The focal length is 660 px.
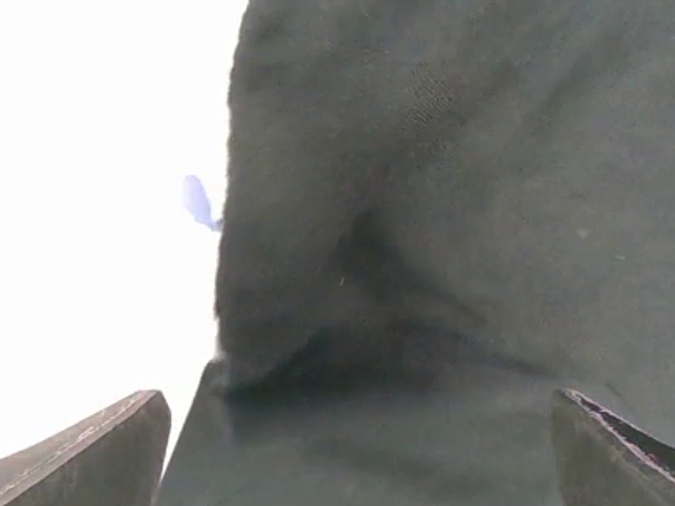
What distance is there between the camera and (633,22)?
0.516ft

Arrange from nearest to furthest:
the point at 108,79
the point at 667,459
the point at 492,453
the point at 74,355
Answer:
the point at 667,459 → the point at 108,79 → the point at 74,355 → the point at 492,453

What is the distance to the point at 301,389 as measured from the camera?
0.183 meters

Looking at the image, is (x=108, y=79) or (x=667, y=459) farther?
(x=108, y=79)

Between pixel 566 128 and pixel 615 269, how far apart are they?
4.5 centimetres

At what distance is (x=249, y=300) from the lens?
6.75 inches

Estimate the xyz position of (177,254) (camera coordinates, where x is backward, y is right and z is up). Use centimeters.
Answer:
(-16.5, -3.9, -0.1)

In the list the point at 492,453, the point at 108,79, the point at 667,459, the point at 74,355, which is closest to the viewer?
the point at 667,459

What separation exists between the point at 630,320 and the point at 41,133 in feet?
0.535

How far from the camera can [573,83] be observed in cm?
16.1

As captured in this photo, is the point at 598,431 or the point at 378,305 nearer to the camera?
the point at 598,431

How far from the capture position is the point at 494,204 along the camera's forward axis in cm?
17.0

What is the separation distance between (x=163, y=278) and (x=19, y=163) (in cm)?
4.0

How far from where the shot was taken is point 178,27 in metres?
0.147

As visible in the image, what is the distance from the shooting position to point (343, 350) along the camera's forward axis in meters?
0.180

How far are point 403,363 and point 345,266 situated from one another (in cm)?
3.5

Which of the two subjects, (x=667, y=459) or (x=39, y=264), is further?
(x=39, y=264)

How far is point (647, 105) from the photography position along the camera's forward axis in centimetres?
16.5

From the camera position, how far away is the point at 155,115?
153mm

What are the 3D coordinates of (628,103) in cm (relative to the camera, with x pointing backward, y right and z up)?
(-16.4, 7.5, 3.8)

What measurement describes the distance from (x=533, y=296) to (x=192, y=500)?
0.116 metres

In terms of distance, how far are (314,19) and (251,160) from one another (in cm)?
3.5

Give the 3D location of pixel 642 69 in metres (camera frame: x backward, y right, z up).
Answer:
(-0.161, 0.077, 0.046)
